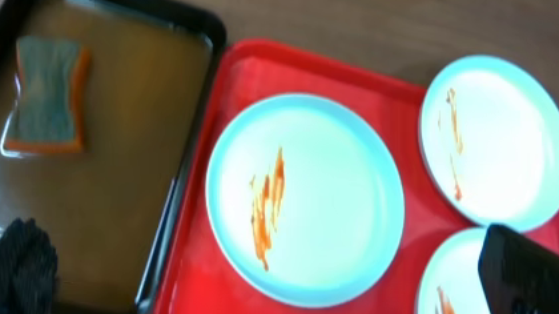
Query: From the middle of the image, which direction, right or left, should a sideways sweep go so that it reaches the border having never met the sponge? Answer in JSON.
Result: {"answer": "right"}
Query: Compared with panning left, does panning the camera right carry more or less chance of the sponge blocking the middle of the view? Answer in JSON.
Result: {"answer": "less"}
